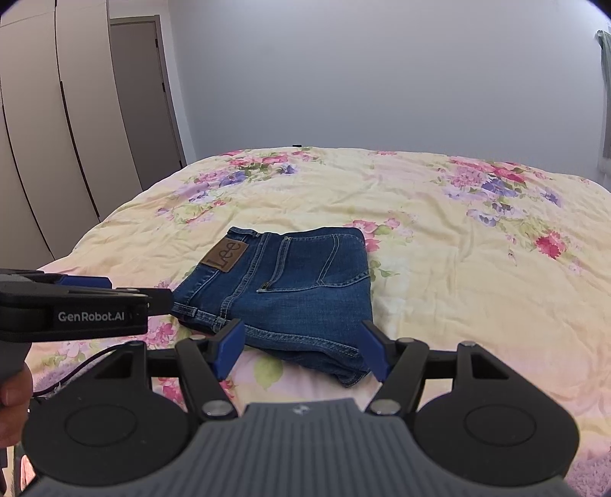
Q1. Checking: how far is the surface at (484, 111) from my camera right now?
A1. 1.456 m

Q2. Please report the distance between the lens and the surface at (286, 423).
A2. 0.052 m

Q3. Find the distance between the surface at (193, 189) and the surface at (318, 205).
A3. 0.427 m

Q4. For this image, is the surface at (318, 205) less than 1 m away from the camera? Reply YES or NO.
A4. YES

